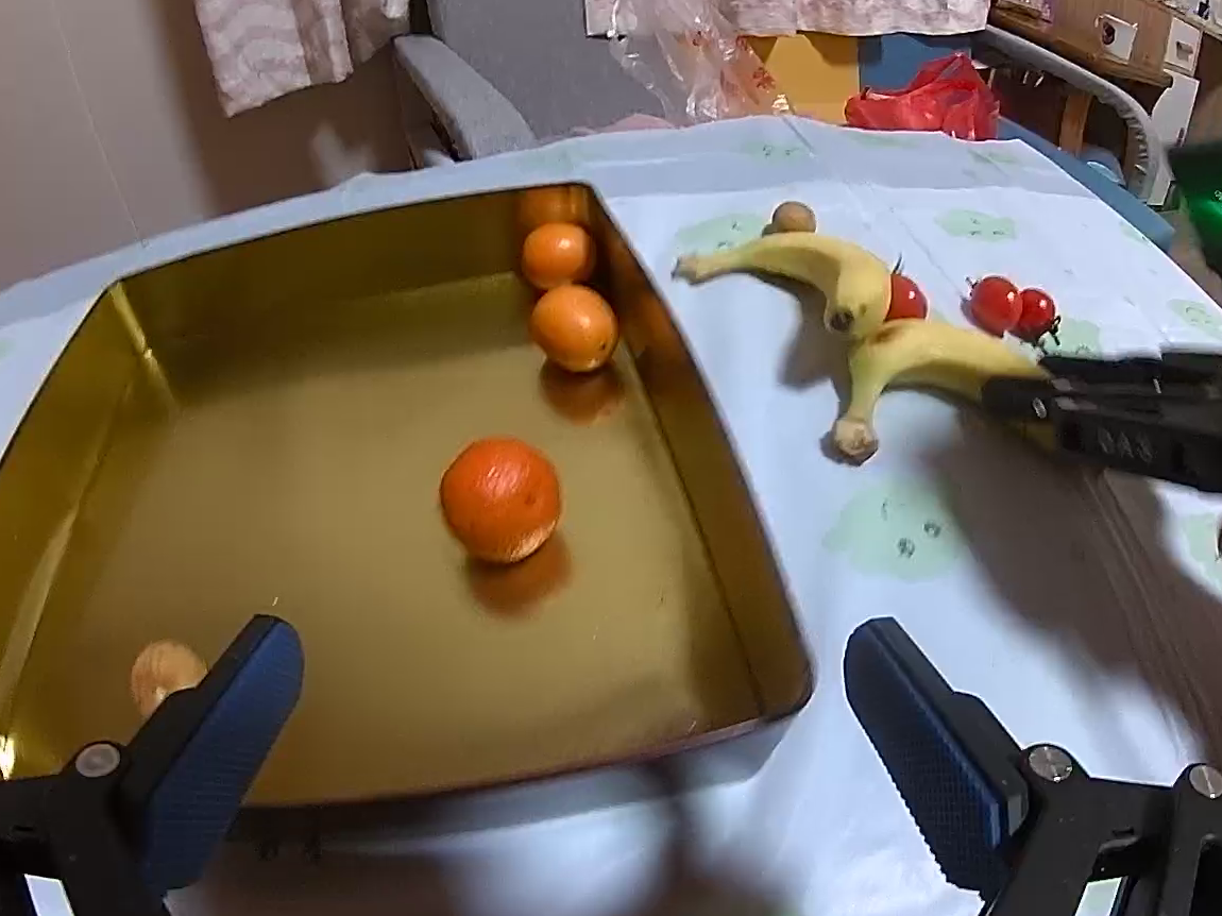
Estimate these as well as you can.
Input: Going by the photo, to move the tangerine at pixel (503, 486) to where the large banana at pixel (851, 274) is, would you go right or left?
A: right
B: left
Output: A: right
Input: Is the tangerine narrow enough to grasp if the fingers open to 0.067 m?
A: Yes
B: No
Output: A: Yes
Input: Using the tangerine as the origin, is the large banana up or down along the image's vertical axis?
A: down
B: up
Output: B: up
